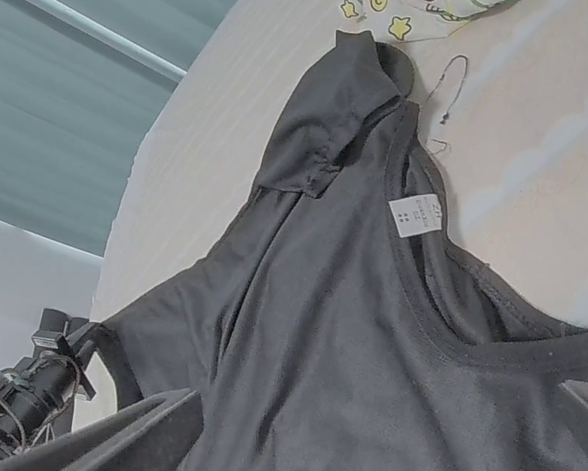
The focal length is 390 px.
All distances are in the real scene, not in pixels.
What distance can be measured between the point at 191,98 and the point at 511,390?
3.466ft

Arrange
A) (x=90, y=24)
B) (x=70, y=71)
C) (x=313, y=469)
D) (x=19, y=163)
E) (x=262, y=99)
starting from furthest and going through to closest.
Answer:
1. (x=19, y=163)
2. (x=70, y=71)
3. (x=90, y=24)
4. (x=262, y=99)
5. (x=313, y=469)

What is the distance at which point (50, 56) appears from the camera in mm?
1545

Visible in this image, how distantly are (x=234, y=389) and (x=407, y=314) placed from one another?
184 millimetres

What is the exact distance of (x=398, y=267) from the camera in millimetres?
211

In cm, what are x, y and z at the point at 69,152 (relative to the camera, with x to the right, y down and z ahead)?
(-122.7, -42.1, 197.8)

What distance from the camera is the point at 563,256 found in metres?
0.145

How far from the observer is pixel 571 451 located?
0.112m

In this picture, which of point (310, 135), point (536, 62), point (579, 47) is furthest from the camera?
point (310, 135)

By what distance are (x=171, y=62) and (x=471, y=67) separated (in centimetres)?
169.6

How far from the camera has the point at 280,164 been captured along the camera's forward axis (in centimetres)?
32.1

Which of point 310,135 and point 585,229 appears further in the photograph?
point 310,135

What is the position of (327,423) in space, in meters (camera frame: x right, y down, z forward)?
(0.017, 0.113, 0.223)

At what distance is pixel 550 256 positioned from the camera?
5.93 inches

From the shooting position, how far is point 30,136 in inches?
73.62

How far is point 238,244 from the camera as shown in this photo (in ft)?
1.262

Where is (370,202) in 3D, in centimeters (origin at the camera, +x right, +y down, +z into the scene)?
(4.9, -2.1, 24.6)

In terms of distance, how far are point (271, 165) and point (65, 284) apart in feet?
8.506

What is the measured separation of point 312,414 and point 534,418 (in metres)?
0.145

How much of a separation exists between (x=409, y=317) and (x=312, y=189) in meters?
0.144

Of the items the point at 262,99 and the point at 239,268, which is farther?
the point at 262,99

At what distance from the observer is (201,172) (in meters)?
0.639

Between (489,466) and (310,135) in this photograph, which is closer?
(489,466)
